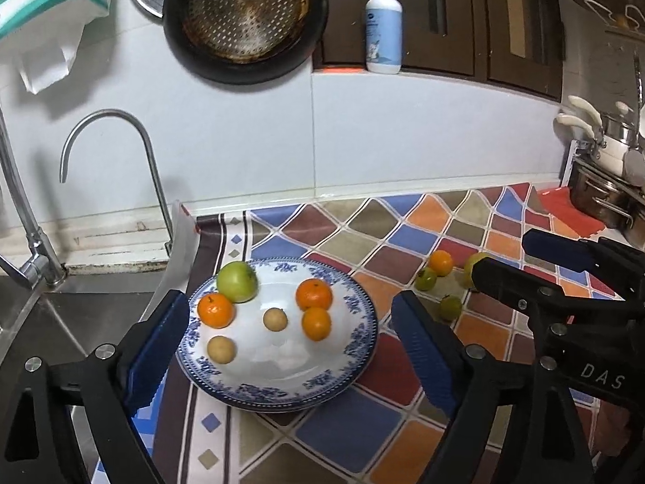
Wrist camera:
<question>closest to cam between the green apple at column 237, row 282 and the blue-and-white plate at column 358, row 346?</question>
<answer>It looks like the blue-and-white plate is nearer.</answer>
